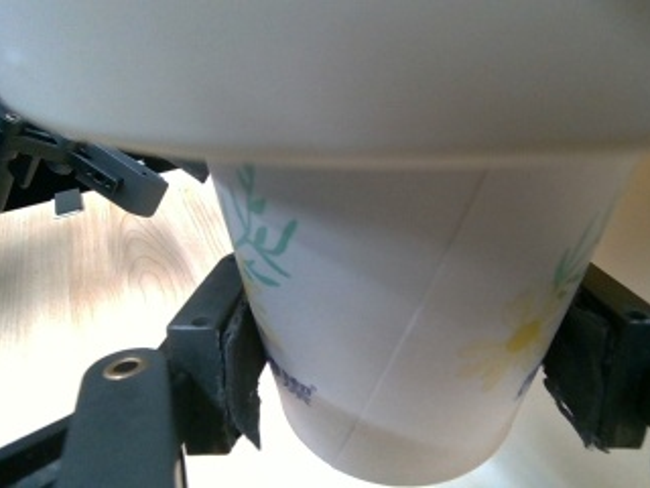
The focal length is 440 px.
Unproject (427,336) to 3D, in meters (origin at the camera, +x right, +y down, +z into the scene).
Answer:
(0.014, 0.013, 0.059)

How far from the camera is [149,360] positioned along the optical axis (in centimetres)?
6.7

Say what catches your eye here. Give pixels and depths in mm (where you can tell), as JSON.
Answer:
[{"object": "lowest cup", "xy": [409, 253], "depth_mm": 52}, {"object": "white collar", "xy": [358, 70]}]

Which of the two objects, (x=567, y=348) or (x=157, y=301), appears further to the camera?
(x=157, y=301)

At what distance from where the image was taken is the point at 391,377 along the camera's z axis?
0.07m

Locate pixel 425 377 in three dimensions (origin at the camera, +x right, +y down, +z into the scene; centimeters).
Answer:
(1.5, 2.0, 6.4)

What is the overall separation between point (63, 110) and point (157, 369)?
36 millimetres

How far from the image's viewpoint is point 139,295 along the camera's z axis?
0.952 feet

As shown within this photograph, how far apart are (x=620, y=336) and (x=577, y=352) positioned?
0.01m

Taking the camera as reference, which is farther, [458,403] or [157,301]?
[157,301]

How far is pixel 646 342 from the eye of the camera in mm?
65

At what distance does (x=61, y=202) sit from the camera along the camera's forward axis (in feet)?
1.32

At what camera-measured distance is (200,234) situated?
34.4 cm

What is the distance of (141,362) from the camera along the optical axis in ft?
0.22

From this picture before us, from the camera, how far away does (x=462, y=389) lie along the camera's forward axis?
66 millimetres

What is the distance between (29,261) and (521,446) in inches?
13.49

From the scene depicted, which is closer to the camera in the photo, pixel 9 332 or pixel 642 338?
pixel 642 338

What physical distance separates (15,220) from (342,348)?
42.0 centimetres
